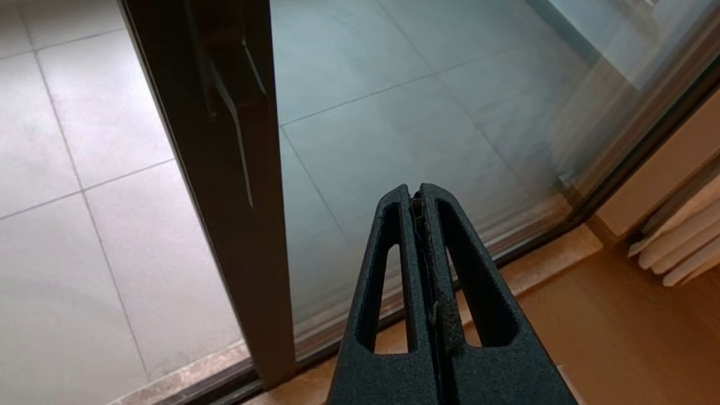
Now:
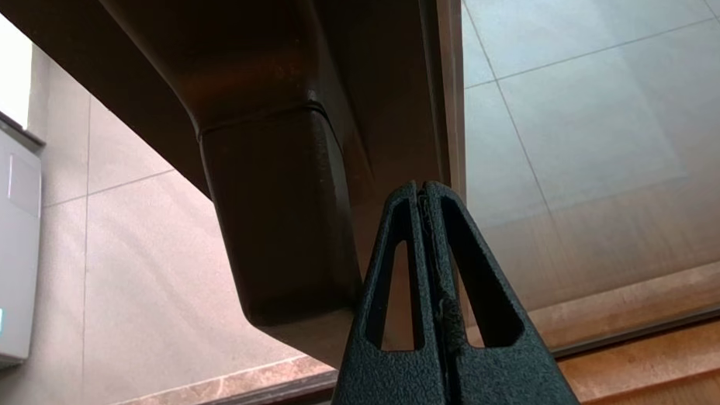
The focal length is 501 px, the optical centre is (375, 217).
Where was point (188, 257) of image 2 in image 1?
out of view
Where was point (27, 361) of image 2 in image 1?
out of view
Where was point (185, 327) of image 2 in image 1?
out of view
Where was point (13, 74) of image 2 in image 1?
out of view
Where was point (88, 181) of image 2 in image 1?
out of view
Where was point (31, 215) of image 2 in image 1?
out of view
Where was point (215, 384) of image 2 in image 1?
out of view
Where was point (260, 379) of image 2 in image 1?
out of view
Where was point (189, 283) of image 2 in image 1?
out of view
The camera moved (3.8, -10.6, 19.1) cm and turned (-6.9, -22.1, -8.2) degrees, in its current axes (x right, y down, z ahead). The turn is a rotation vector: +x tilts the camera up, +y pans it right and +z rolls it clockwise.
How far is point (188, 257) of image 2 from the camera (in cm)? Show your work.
Same point in image 1: out of view, so can't triangulate
Depth ≈ 121.0 cm
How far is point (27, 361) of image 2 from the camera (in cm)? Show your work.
Same point in image 1: out of view, so can't triangulate
Depth ≈ 119.3 cm
